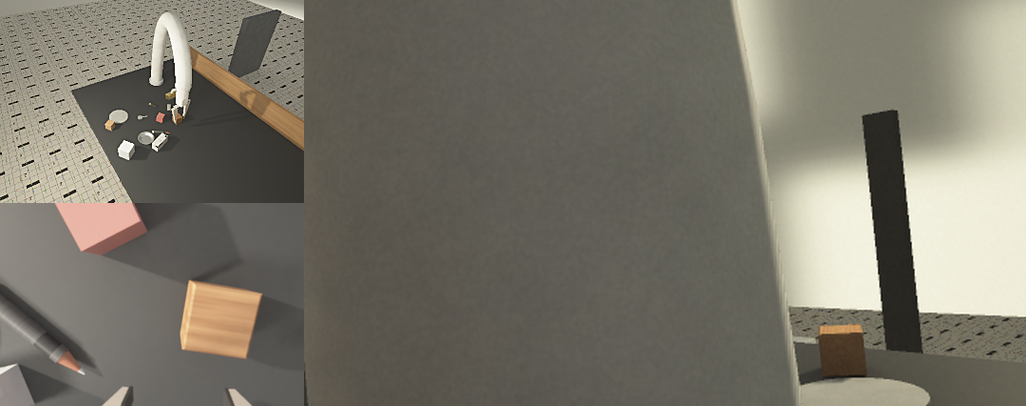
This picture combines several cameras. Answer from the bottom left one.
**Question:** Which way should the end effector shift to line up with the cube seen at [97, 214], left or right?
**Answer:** Left.

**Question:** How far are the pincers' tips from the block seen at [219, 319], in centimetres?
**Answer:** About 4.6 cm.

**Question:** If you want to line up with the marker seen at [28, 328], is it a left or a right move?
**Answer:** Left.

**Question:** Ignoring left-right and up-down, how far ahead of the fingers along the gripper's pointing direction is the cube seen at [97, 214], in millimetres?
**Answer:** About 12 mm.

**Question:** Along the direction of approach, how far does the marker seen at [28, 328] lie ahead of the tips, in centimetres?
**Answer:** About 3.3 cm.

